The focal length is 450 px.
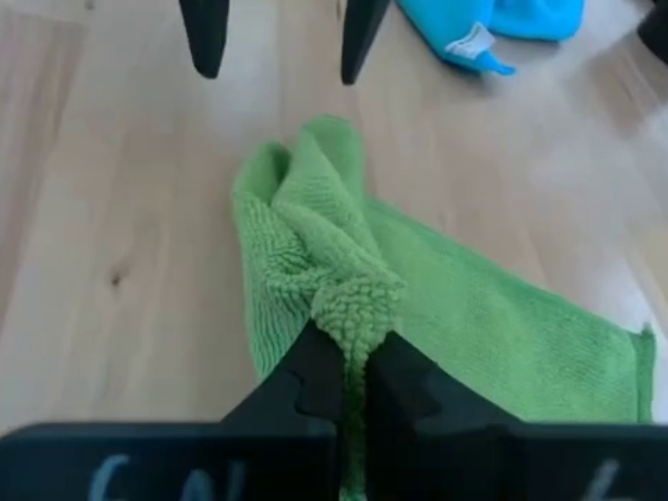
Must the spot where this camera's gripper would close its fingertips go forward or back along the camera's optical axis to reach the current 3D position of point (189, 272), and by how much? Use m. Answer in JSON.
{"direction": "forward", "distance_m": 0.053}

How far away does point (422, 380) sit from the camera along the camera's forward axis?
0.221ft

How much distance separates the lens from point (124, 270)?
0.503 feet

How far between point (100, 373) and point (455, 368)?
0.423 ft

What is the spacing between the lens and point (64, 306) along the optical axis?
5.50 inches

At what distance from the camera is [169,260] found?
16.2cm

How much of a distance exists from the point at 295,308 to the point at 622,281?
22.9 cm

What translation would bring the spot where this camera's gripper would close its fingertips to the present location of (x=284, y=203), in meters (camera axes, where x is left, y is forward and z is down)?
(0.020, 0.034, -0.033)

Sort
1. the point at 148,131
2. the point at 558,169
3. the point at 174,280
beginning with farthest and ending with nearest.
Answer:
the point at 558,169 → the point at 148,131 → the point at 174,280

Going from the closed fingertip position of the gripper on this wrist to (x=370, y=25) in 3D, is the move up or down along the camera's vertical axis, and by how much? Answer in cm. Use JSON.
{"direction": "up", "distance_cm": 8.7}

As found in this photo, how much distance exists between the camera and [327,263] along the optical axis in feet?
0.393

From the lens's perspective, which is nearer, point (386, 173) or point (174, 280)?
point (174, 280)

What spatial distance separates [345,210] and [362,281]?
46 millimetres

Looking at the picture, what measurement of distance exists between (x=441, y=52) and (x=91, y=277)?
258mm

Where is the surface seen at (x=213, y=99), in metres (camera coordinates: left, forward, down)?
(0.058, 0.210, -0.072)

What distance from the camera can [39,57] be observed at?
0.182 meters

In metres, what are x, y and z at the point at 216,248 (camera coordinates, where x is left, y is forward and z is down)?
(0.046, 0.172, -0.001)

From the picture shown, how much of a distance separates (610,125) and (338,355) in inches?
14.82

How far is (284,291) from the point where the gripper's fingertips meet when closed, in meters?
0.022

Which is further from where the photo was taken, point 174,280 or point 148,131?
point 148,131

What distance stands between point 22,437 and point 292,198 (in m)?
0.118

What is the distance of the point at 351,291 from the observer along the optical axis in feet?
0.322

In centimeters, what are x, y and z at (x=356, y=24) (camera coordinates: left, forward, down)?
(-0.7, 13.7, -6.9)

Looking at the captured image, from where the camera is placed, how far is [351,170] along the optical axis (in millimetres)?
182

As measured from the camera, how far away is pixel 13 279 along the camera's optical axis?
137mm

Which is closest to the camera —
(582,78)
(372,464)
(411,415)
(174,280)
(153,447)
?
(153,447)

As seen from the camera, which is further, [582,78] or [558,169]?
[582,78]
